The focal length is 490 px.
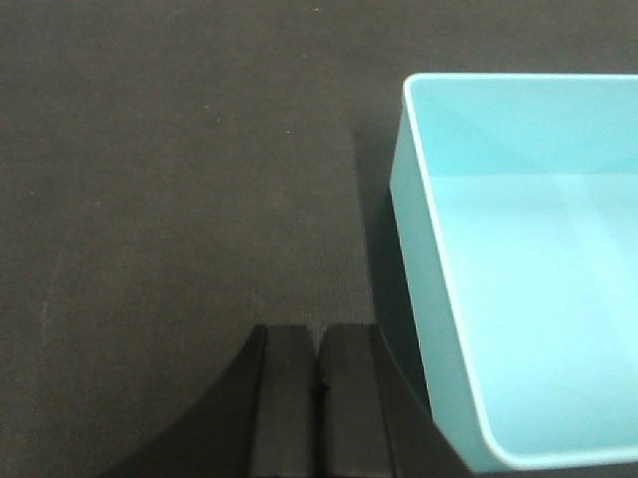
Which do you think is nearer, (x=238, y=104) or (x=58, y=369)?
(x=58, y=369)

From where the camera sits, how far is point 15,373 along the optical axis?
30.7 cm

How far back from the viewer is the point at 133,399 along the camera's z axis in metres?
0.304

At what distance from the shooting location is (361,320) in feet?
1.123

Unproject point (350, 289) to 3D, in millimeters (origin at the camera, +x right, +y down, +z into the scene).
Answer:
(31, 51, 355)

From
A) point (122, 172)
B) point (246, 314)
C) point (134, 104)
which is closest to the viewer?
point (246, 314)

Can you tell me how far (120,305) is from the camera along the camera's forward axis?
33.8cm

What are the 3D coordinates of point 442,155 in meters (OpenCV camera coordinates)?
(0.108, -0.050, 0.395)

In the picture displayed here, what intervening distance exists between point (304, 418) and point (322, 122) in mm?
390

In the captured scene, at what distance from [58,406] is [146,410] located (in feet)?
0.170

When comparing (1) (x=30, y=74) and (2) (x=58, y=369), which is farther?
(1) (x=30, y=74)

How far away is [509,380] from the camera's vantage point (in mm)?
326

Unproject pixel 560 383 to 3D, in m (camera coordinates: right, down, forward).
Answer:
(0.166, 0.109, 0.327)

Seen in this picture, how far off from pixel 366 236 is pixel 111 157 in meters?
0.219

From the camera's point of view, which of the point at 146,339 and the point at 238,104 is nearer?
the point at 146,339

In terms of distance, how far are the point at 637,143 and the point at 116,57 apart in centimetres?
46.2

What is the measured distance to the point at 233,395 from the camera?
0.083m

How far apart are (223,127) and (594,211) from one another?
32.1cm

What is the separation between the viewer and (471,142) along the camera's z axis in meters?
0.383

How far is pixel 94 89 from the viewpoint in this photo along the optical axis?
1.493ft

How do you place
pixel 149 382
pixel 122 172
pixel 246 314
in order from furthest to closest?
pixel 122 172, pixel 246 314, pixel 149 382

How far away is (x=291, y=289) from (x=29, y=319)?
174 mm

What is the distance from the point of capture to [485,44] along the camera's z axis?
21.08 inches
